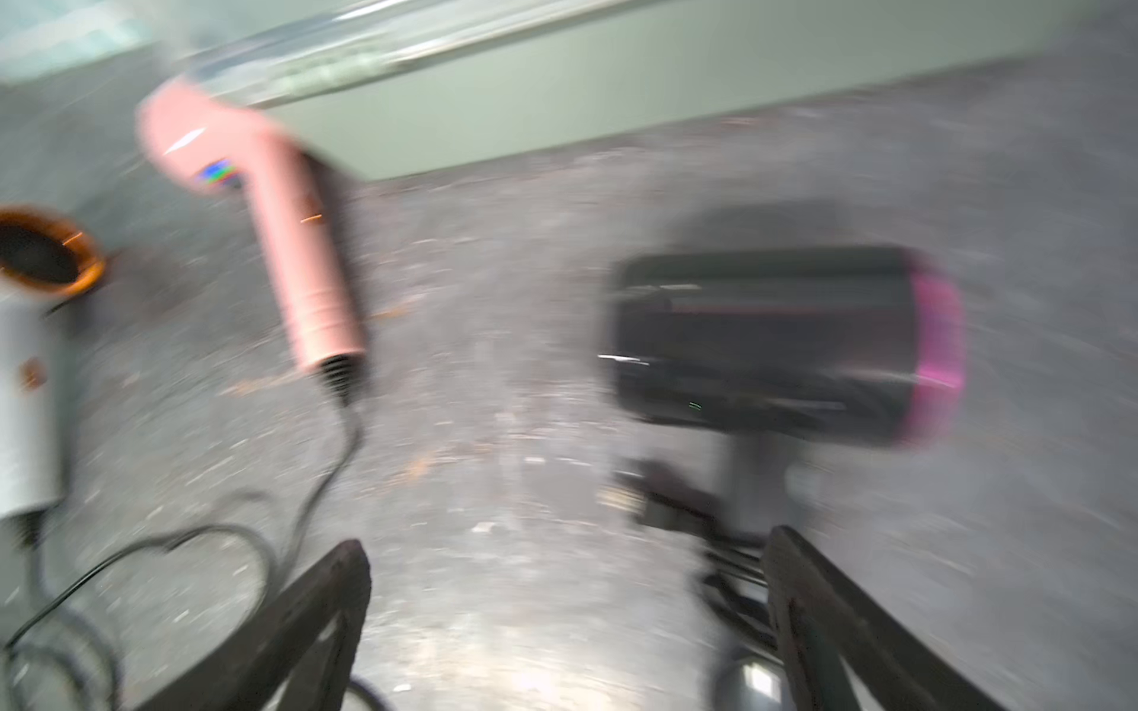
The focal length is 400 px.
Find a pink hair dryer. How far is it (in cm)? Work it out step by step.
Position in the image: (207, 141)
Edges: (171, 80), (364, 350)
Size in the image = sqrt((364 - 171)^2 + (350 - 80)^2) = 332 px
Real size ≈ 22.6 cm
Depth = focal length * real size / size in the image = 400 * 22.6 / 332 = 27.2 cm
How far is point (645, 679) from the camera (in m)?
0.194
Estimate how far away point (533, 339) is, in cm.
24.2
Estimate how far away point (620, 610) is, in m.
0.202
